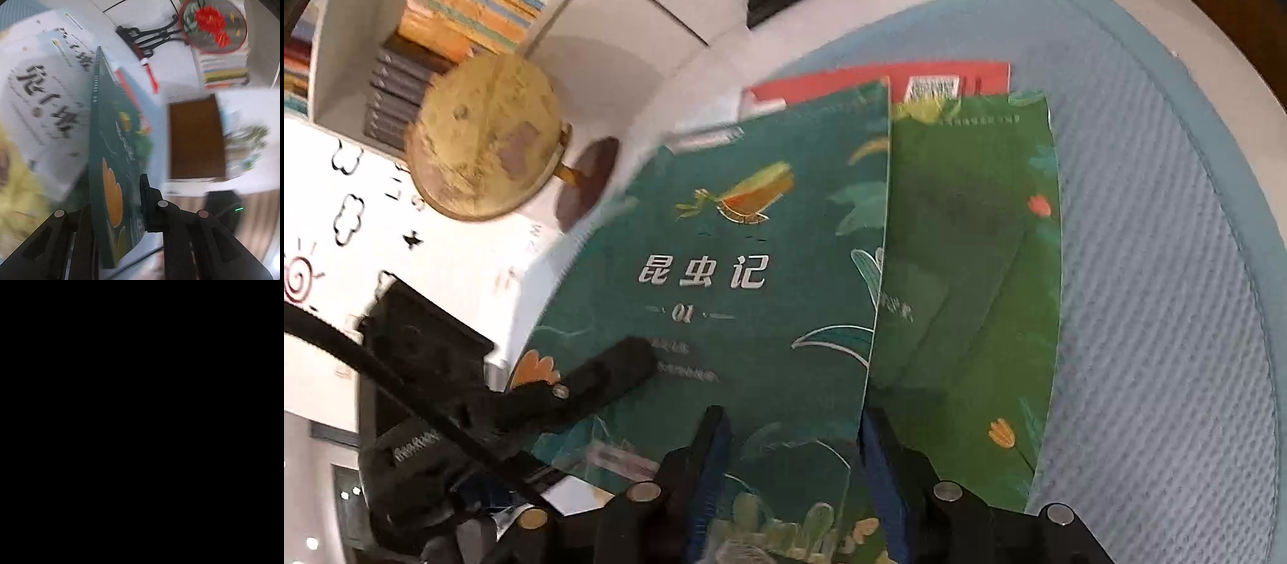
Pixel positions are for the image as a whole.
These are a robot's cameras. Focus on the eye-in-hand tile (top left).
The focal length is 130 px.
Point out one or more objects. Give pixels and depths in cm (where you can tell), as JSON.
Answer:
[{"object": "red-edged book", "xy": [131, 94]}, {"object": "dark green book", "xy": [111, 151]}, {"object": "black ornamental stand", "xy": [149, 36], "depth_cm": 29.1}]

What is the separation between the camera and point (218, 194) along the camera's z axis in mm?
188

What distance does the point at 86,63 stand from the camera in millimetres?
152

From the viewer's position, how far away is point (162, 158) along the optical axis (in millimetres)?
421

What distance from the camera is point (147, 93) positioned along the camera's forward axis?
0.375 m

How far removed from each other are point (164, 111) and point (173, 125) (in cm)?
11.1

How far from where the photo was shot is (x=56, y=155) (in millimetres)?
108

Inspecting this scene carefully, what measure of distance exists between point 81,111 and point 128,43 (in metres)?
0.287

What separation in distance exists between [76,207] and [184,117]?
573 mm

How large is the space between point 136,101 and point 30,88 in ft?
0.738

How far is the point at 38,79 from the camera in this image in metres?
0.095

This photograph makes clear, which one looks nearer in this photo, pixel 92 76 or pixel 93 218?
pixel 93 218

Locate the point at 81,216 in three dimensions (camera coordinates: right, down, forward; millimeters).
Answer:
(-35, 46, 65)

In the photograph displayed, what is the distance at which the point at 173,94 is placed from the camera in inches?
22.82

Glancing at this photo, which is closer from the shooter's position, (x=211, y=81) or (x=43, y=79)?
(x=43, y=79)

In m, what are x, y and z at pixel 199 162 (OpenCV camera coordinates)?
(0.240, 0.088, 0.491)

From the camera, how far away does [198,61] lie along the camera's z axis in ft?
1.225

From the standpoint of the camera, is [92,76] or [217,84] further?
[217,84]
